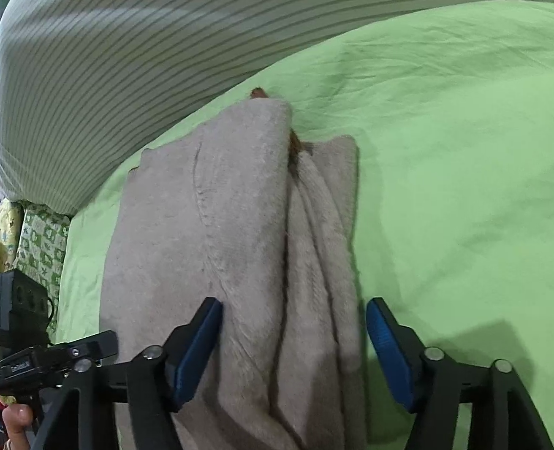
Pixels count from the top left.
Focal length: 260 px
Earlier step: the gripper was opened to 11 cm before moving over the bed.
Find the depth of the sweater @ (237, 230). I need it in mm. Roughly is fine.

The distance between the lens and the sweater @ (237, 230) is 122 millimeters.

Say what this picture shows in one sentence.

A folded grey-brown fleecy garment lies on a green sheet, with black gripper fingers reaching in from the bottom of the view.

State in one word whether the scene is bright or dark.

Bright

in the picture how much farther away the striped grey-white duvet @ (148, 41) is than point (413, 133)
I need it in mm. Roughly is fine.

Measured from the camera, the striped grey-white duvet @ (148, 41) sits behind point (413, 133) by 38 millimeters.

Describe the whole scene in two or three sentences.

A folded, soft-looking grey-brown garment rests on a light green sheet, with striped grey-white fabric behind it. Two black jointed gripper fingers with blue pads come in from the bottom edge. Another black mechanical part and a bit of a hand are visible at the lower left.

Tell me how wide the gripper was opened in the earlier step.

The gripper was opened to 11 cm.

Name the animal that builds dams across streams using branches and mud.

The beaver builds dams from branches and mud.

